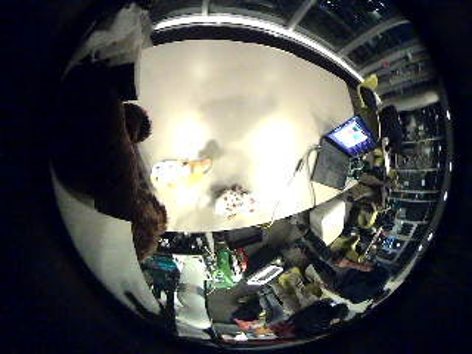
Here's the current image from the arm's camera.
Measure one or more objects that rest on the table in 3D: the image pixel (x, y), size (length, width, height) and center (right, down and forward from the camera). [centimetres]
orange and white plush toy: [167, 171]; [21.3, 7.9, 8.4]; [-18.8, -1.7, 37.3] cm

